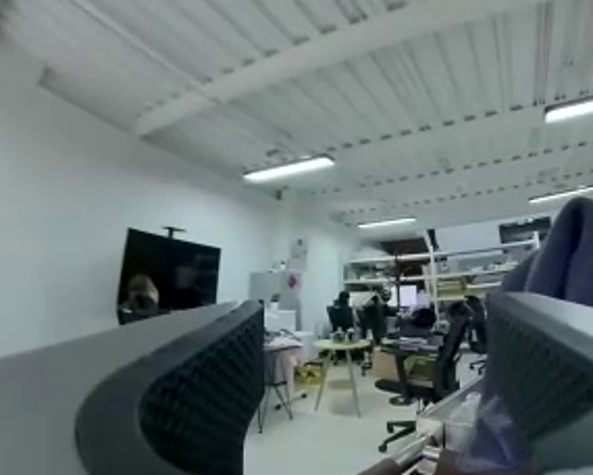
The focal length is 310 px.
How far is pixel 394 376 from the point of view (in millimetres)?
2602

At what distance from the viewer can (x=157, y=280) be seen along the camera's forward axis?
11.285 ft

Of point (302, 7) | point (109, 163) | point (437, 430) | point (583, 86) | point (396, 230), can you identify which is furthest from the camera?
point (396, 230)

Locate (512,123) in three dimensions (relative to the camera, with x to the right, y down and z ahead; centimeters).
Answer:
(236.5, -116.1, 274.9)

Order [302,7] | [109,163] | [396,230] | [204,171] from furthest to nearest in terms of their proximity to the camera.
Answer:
1. [396,230]
2. [204,171]
3. [109,163]
4. [302,7]

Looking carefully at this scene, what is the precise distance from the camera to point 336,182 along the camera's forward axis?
16.951ft

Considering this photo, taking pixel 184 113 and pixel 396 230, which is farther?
pixel 396 230

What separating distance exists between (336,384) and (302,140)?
3.436 meters

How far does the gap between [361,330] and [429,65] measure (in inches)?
156.48

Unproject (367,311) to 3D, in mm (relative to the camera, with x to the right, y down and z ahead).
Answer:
(1035, 1157, 4865)

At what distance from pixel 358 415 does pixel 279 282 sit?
2.156 meters

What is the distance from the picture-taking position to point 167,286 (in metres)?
3.555

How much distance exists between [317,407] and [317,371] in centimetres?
119.7

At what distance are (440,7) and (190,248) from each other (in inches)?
138.79

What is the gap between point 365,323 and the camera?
4.877 m

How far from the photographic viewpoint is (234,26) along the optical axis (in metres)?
1.940

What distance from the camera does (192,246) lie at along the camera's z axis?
3.853 m

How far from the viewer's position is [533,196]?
4129mm

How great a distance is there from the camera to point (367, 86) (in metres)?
2.542

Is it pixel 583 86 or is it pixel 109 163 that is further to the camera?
pixel 109 163

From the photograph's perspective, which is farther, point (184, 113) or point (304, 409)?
point (304, 409)

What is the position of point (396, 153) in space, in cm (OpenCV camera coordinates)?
(124.6, -104.3, 374.2)

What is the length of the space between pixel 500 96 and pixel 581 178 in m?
3.051
